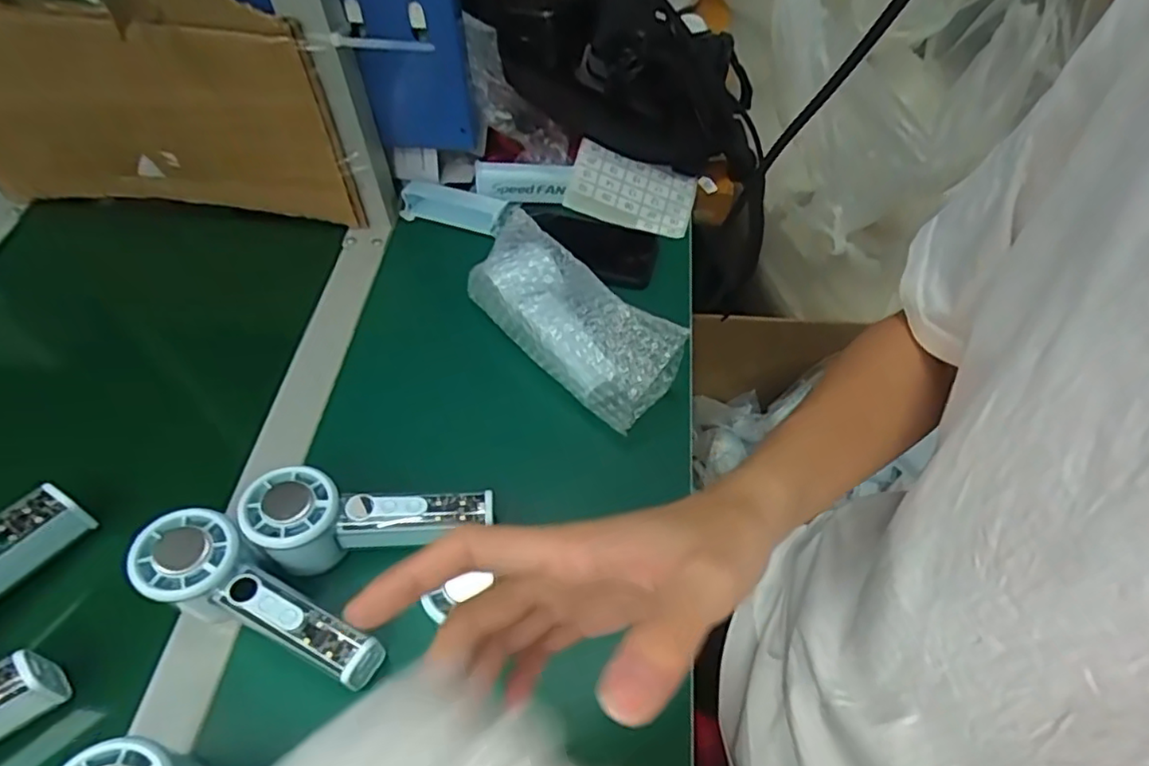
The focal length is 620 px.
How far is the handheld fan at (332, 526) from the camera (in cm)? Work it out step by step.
Endpoints: (236, 519), (493, 519)
Physical size ≈ 17.2 cm
Size in the image = 493 − 236 = 257 px
Distance from the camera = focal length × physical size / size in the image = 620 × 17.2 / 257 = 41.5 cm
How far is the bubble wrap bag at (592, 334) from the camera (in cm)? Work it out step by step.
Endpoints: (483, 260), (666, 393)
Physical size ≈ 18.7 cm
Size in the image = √((666 − 483)² + (393 − 260)²) = 226 px
Distance from the camera = focal length × physical size / size in the image = 620 × 18.7 / 226 = 51.3 cm
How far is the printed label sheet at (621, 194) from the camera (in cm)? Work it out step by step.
Endpoints: (572, 171), (692, 215)
Physical size ≈ 13.2 cm
Size in the image = √((692 − 572)² + (215 − 171)²) = 128 px
Distance from the camera = focal length × physical size / size in the image = 620 × 13.2 / 128 = 63.9 cm
